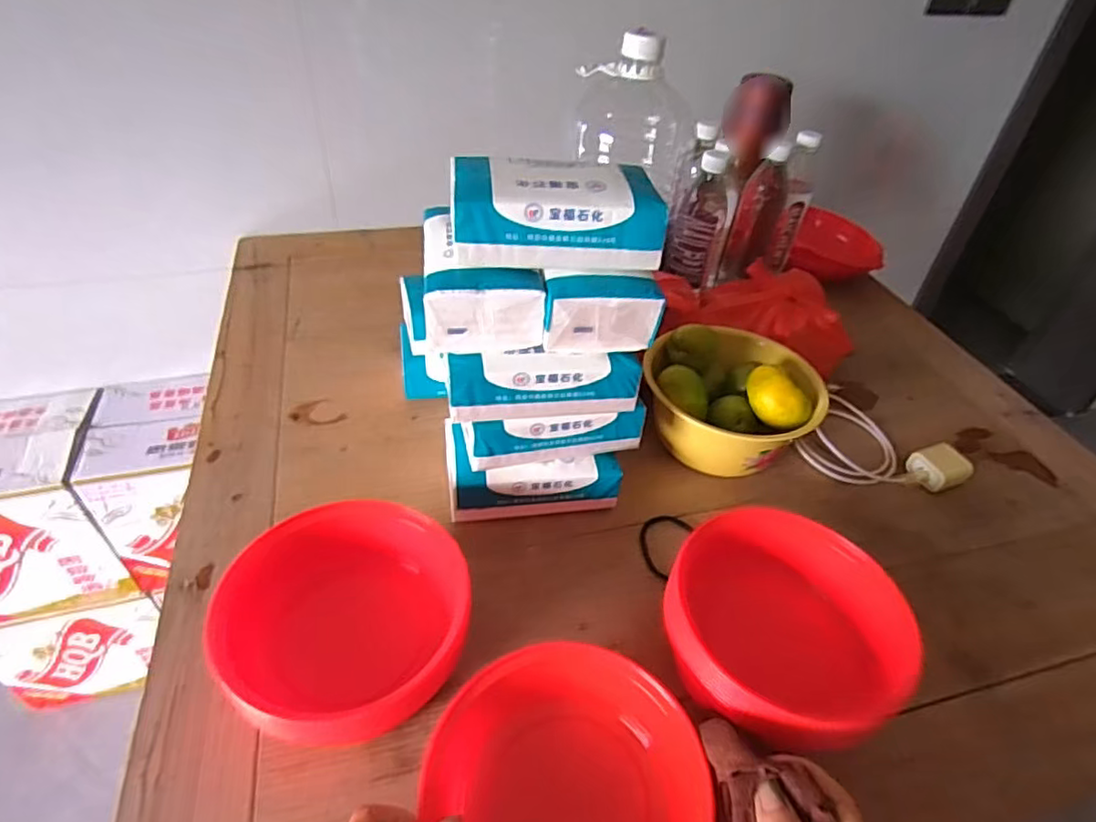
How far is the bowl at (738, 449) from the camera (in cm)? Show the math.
Edges: (651, 400), (829, 400)
Real size: about 19.0 cm
Size in pixels = 829 - 651 = 178 px
Focal length: about 620 px
Depth = focal length * real size / size in pixels = 620 * 19.0 / 178 = 66.2 cm
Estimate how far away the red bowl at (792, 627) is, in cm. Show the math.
Edges: (664, 629), (920, 629)
Real size: about 18.8 cm
Size in pixels = 920 - 664 = 256 px
Depth = focal length * real size / size in pixels = 620 * 18.8 / 256 = 45.5 cm
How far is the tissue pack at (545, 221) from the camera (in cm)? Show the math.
Edges: (449, 210), (668, 220)
Real size: about 16.9 cm
Size in pixels = sqrt((668 - 449)^2 + (220 - 210)^2) = 219 px
Depth = focal length * real size / size in pixels = 620 * 16.9 / 219 = 47.8 cm
